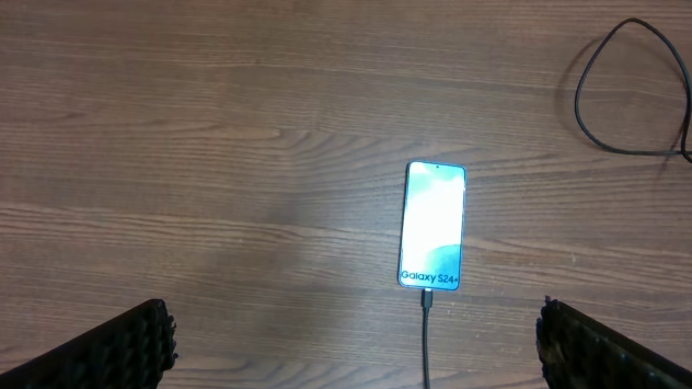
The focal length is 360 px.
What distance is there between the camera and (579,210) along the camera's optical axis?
46.4cm

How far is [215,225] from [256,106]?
0.529 feet

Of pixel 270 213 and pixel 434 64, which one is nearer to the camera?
pixel 270 213

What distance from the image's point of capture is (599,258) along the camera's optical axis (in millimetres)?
455

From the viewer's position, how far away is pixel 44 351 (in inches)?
16.15

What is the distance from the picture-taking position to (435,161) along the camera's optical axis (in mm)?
465

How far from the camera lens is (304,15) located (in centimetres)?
49.1

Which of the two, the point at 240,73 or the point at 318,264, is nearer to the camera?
the point at 318,264

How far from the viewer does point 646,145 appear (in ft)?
1.588

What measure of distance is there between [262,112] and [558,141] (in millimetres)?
400

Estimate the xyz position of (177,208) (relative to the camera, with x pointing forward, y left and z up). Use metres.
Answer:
(0.441, 0.208, -0.018)

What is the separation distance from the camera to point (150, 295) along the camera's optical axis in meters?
0.424

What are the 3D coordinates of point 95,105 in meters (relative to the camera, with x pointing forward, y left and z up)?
(0.457, 0.323, 0.115)

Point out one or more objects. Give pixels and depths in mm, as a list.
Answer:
- phone (431, 226): 444 mm

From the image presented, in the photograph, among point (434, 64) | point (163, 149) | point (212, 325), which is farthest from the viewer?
point (434, 64)

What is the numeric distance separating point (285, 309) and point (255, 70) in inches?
12.23

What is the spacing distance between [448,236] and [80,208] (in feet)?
1.496

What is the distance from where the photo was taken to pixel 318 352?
1.386ft
